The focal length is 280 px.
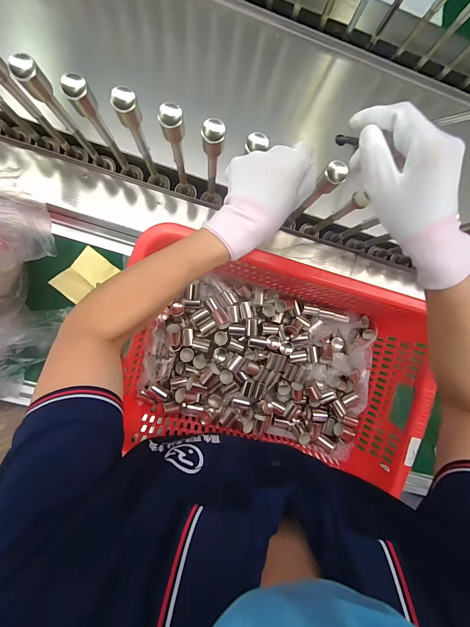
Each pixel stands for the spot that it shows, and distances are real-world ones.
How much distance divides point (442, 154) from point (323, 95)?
63.5 centimetres

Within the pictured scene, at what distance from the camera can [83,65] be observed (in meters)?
0.696

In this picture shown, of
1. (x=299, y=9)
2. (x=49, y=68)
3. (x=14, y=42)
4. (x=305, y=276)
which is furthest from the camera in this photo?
(x=49, y=68)

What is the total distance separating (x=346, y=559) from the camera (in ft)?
0.614

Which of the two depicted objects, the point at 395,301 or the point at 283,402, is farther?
the point at 283,402

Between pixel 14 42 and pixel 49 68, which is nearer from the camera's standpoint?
pixel 14 42

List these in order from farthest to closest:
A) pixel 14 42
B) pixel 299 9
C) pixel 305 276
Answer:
pixel 14 42 → pixel 299 9 → pixel 305 276

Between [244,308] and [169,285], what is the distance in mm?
262

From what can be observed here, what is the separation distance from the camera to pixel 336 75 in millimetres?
626

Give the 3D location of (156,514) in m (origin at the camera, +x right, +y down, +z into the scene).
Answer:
(-0.054, 0.139, 0.191)

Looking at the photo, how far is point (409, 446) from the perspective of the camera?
0.458 meters

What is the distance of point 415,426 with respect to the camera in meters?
0.457

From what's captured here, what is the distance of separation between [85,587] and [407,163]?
0.359 metres

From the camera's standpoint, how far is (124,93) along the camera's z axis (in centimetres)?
29.8

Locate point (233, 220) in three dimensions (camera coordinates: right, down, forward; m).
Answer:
(-0.001, -0.099, 0.295)

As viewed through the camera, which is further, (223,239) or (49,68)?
(49,68)

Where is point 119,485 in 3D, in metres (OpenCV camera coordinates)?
(-0.084, 0.126, 0.201)

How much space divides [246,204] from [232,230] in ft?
0.104

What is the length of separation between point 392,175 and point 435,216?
0.051 m

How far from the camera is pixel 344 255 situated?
1.753ft

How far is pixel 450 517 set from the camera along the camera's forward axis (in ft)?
0.765

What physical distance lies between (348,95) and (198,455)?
0.825 m

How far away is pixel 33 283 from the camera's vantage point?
1.775 ft
